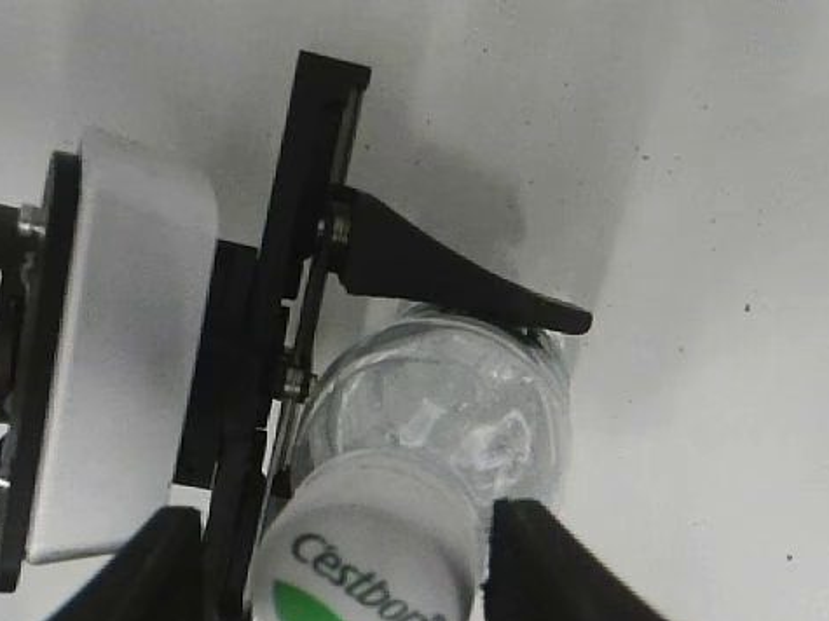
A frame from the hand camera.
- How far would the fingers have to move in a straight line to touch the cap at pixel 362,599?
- 0.3 inches.
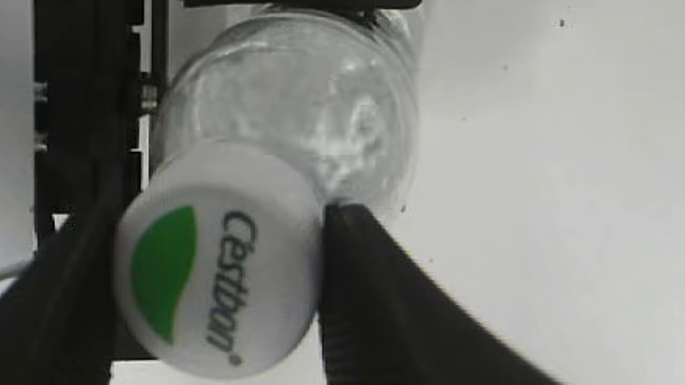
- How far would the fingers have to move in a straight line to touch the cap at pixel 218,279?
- 0.5 inches.
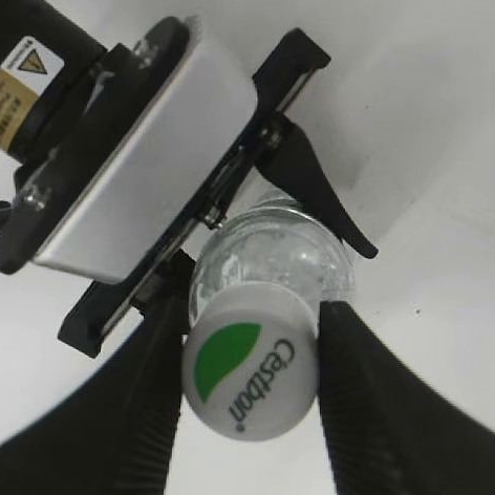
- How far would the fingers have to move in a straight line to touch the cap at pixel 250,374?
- 0.7 inches.
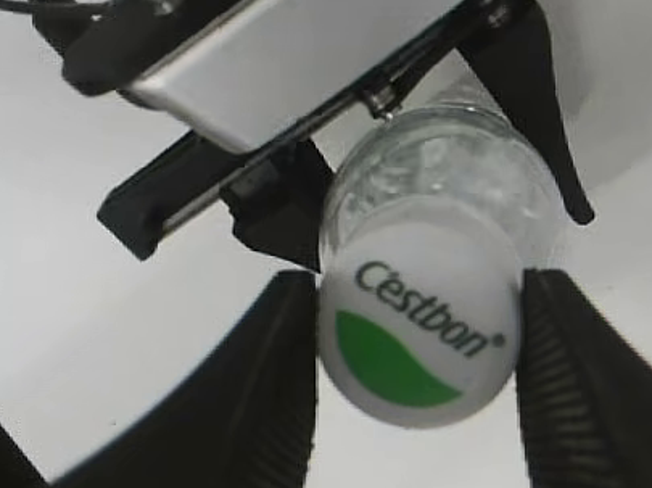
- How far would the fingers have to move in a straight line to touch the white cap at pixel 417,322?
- 0.6 inches.
